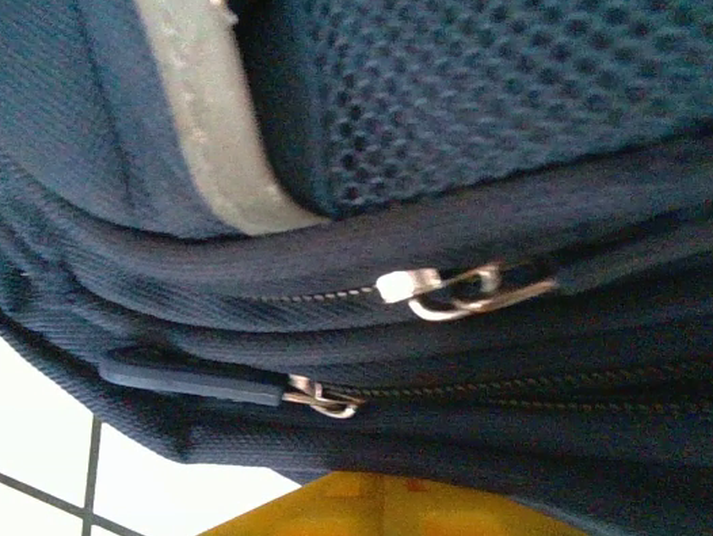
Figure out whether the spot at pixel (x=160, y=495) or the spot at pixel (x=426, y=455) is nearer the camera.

The spot at pixel (x=426, y=455).

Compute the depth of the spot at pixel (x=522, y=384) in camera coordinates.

3.1 in.

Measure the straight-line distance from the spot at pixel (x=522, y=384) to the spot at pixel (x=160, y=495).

4.4 in.

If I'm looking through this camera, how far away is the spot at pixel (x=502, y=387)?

3.2 in.

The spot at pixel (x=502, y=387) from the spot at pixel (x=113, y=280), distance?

2.6 in.

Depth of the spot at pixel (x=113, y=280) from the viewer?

3.6 in.

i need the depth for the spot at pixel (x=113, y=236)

3.3 in.

